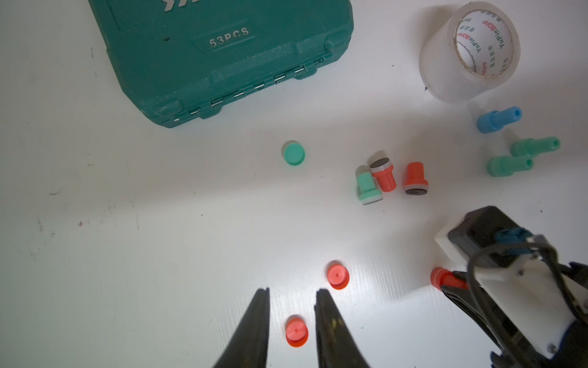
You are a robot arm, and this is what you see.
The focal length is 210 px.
Find which of the blue stamp at (498, 118) and the green cap is closer to the robot's fingertips.
Answer: green cap
Give the distance from the end effector fingertips to the green stamp at (369, 186). [cm]
Answer: 18
is the gripper right of the tape roll
(Y/N)
Answer: N.
